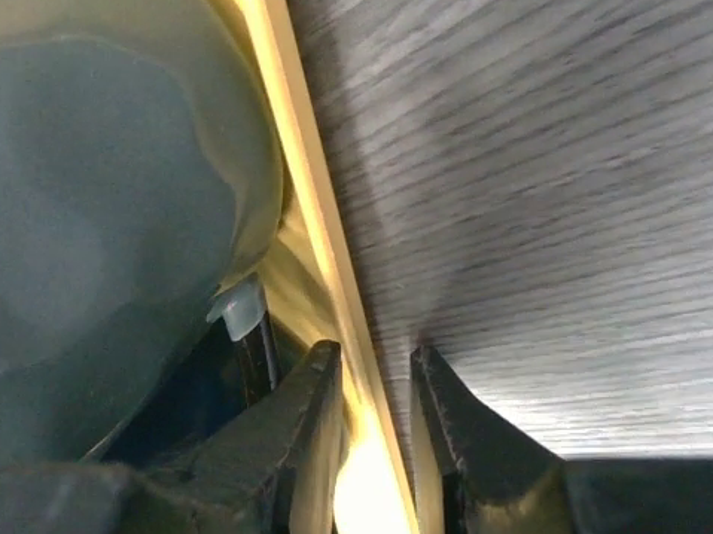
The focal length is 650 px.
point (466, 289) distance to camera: 13 cm
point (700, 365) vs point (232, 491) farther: Point (700, 365)
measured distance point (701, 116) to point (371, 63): 5 cm
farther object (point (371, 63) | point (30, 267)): Point (371, 63)
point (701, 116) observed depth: 8 cm
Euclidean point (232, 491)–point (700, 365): 9 cm
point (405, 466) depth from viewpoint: 18 cm
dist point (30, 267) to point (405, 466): 12 cm
